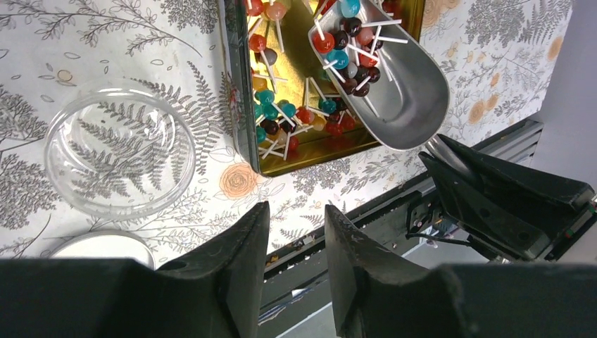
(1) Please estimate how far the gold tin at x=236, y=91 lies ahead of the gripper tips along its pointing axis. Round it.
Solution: about 0.12 m
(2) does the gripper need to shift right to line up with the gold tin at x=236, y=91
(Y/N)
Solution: N
